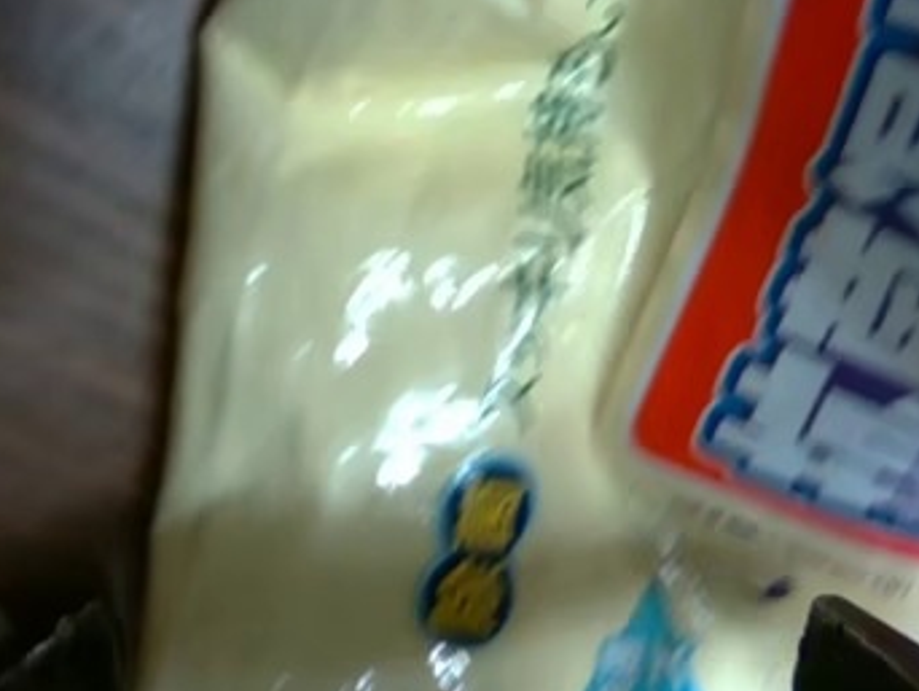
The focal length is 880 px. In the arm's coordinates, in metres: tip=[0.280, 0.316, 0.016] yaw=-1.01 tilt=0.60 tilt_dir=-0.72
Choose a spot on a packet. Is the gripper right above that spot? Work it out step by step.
Packet: pixel (495, 568)
Going straight down, the gripper lands at: (399, 599)
Offset right in the picture ≈ 0.013 m
Offset up in the picture ≈ 0.001 m
Picture right, in the arm's axes = (cos(yaw), sin(yaw)) = (cos(-1.01), sin(-1.01)) = (0.532, -0.847)
Picture up, in the arm's axes = (-sin(yaw), cos(yaw)) = (0.847, 0.532)
Move = offset right × picture right + offset up × picture up = 0.013 × (0.532, -0.847) + 0.001 × (0.847, 0.532) = (0.008, -0.010) m
New position = tip + move = (0.280, 0.316) + (0.008, -0.010) = (0.288, 0.306) m
Length of the move = √(0.008² + (-0.010)²) = 0.013 m
Lined up (within 0.02 m)? 0.013 < 0.02, so yes
